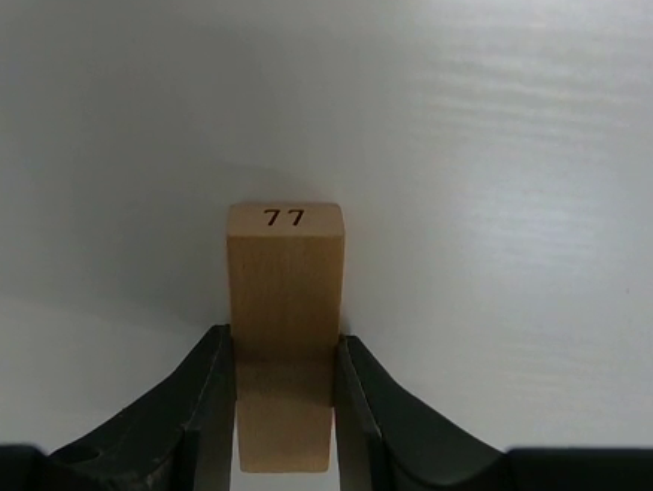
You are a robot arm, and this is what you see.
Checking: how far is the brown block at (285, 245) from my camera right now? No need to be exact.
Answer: 12 centimetres, roughly.
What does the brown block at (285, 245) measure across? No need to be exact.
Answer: 2 centimetres wide.
